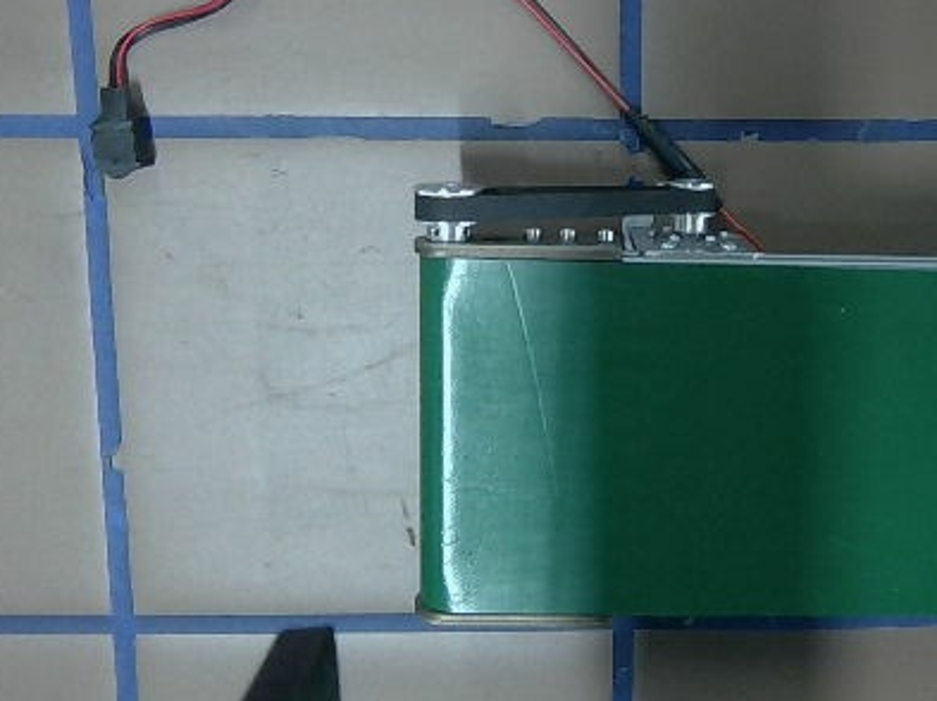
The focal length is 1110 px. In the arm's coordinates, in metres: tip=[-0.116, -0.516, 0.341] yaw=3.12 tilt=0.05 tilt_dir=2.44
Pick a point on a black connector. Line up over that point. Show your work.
Black connector: pixel (122, 127)
Spot straight below the gripper: (590, 297)
Error right in the picture ~ -0.195 m
Error up in the picture ~ 0.067 m
Picture right, in the arm's axes = (cos(yaw), sin(yaw)) = (cos(3.12), sin(3.12)) = (-1.000, 0.022)
Picture up, in the arm's axes = (-sin(yaw), cos(yaw)) = (-0.022, -1.000)
Move = error right * picture right + error up * picture up = -0.195 * (-1.000, 0.022) + 0.067 * (-0.022, -1.000) = (0.194, -0.071) m
New position = tip + move = (-0.116, -0.516) + (0.194, -0.071) = (0.078, -0.587) m
Length of the move = sqrt(0.194**2 + (-0.071)**2) = 0.207 m
Already lined up (within 0.02 m)? 0.207 >= 0.02, so no
